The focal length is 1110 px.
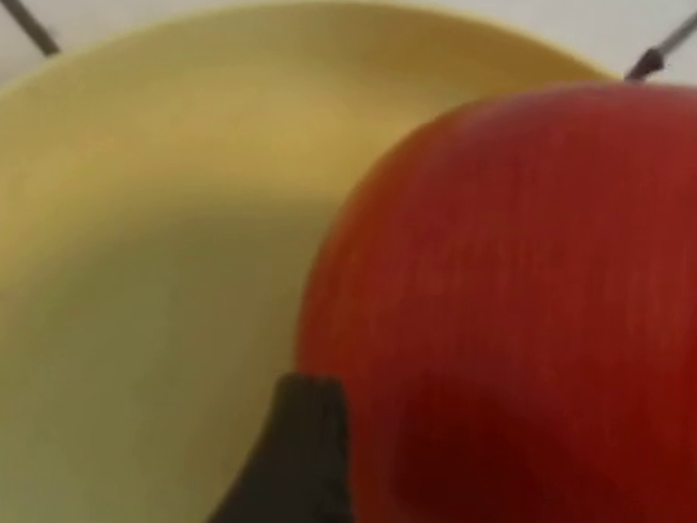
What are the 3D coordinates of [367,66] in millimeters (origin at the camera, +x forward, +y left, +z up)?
(181, -3, 32)

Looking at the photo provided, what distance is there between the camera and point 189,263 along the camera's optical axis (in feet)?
0.59

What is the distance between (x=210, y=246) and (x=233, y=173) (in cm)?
1.3

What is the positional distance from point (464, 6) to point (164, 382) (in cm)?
8.4

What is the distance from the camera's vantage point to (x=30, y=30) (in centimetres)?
17.6

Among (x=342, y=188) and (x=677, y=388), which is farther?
(x=342, y=188)

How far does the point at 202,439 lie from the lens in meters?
0.18

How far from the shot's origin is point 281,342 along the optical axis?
0.19 m

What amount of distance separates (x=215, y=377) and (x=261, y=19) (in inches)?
2.32

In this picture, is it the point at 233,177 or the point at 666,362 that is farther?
the point at 233,177

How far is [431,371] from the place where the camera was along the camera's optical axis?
0.11 metres

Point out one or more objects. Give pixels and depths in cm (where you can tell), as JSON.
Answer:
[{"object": "yellow plate", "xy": [54, 323], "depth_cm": 17.5}, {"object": "apple", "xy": [602, 358]}]

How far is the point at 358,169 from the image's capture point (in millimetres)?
187

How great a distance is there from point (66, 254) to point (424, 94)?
0.211ft

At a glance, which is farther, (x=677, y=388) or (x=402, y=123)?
(x=402, y=123)

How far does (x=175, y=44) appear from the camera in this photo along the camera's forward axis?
16.5cm

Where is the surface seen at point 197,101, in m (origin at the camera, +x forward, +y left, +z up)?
(0.175, 0.024, 0.025)

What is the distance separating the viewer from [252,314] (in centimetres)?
18.4
